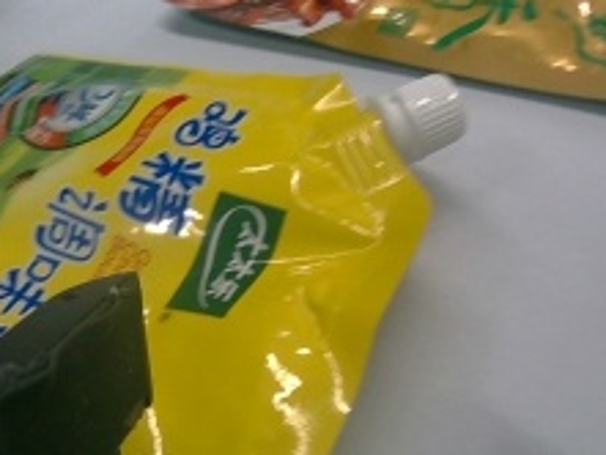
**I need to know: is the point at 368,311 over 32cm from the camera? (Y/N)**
N

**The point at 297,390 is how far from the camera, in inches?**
That's 5.0in.

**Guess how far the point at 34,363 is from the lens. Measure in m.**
About 0.069m from the camera.

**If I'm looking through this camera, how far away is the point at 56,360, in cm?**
Approximately 7.0cm.

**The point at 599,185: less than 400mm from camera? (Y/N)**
Y

